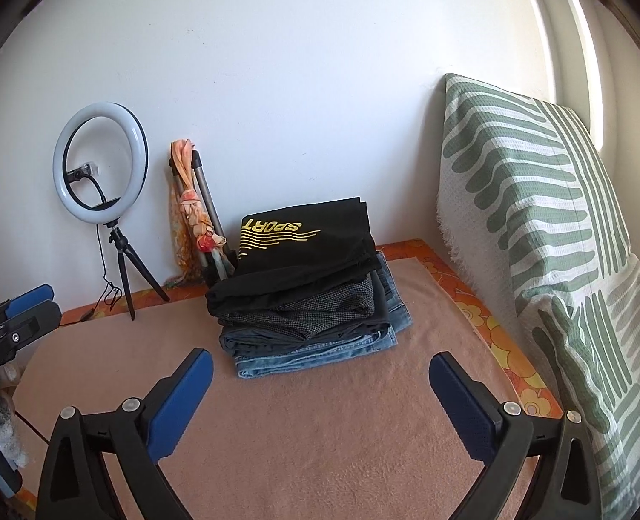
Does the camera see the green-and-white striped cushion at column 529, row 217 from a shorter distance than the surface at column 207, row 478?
No
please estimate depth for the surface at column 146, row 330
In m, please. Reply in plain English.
Along the camera's viewing axis, the surface at column 146, row 330 is 0.46 m out.
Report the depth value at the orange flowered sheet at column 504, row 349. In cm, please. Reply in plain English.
The depth of the orange flowered sheet at column 504, row 349 is 32 cm.
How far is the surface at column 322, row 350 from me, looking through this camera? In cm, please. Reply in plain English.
The surface at column 322, row 350 is at a depth of 35 cm.
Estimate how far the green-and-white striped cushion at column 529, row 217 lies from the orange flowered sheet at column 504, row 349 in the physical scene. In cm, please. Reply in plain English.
A straight line from the orange flowered sheet at column 504, row 349 to the green-and-white striped cushion at column 529, row 217 would be 23 cm long.
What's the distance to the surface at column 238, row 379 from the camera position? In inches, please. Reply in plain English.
The surface at column 238, row 379 is at a depth of 14 in.
